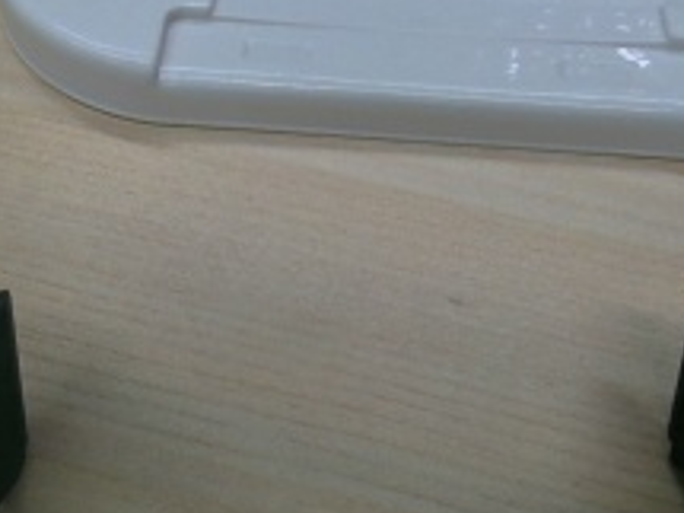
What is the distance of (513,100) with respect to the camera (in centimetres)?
11.7

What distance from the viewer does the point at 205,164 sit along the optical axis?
0.389 ft

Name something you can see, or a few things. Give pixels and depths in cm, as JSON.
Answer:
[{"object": "white lid", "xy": [437, 46], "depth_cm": 12.0}]

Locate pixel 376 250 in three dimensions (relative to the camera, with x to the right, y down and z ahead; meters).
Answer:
(0.005, -0.001, 0.113)

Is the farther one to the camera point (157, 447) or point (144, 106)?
point (144, 106)

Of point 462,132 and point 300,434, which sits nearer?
point 300,434

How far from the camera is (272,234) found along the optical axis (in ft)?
0.37

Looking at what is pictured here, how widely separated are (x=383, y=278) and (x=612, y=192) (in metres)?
0.04

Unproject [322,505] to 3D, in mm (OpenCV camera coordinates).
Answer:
(-3, 34, 93)

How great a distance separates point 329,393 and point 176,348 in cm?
2.4

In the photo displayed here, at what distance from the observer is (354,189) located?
0.12 m

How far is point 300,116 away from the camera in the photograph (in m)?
0.12

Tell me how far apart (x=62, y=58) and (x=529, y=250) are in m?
0.09

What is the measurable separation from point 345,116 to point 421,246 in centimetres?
2.6

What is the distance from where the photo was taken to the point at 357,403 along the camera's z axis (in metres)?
0.10

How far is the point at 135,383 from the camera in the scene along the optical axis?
0.326 feet

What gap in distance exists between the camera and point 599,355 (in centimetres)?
10.8
